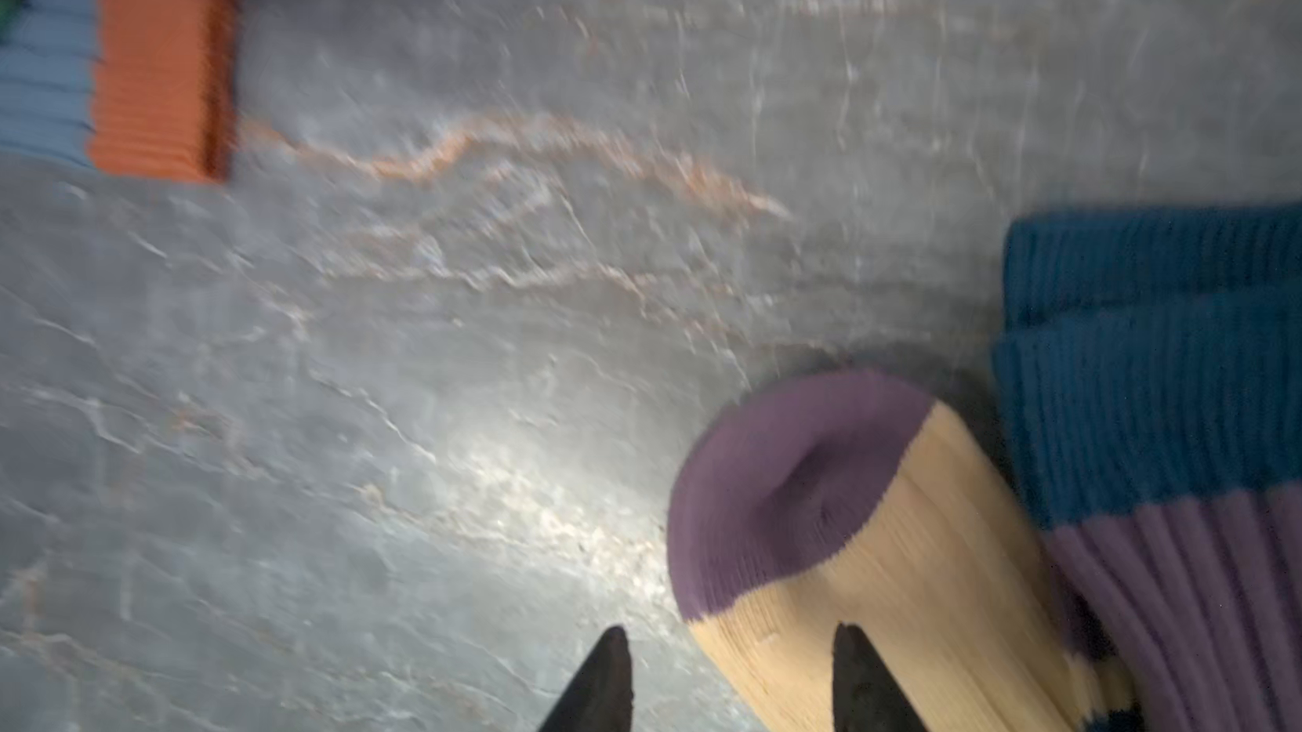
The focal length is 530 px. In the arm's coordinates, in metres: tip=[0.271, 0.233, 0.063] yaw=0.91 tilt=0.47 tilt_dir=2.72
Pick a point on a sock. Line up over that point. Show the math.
Sock: at (846, 513)
Going straight down, the gripper lands at: (746, 585)
Offset right in the image ~ 0.024 m
Offset up in the image ~ 0.017 m
Image right, in the arm's axes = (cos(yaw), sin(yaw)) = (cos(0.91), sin(0.91)) = (0.614, 0.790)
Image up, in the arm's axes = (-sin(yaw), cos(yaw)) = (-0.790, 0.614)
Move = offset right * image right + offset up * image up = 0.024 * (0.614, 0.790) + 0.017 * (-0.790, 0.614) = (0.001, 0.029) m
Goal = tip + move = (0.271, 0.233) + (0.001, 0.029) = (0.272, 0.262) m
Length of the move = sqrt(0.001**2 + 0.029**2) = 0.029 m
Lined up already (within 0.02 m)? 0.029 >= 0.02, so no
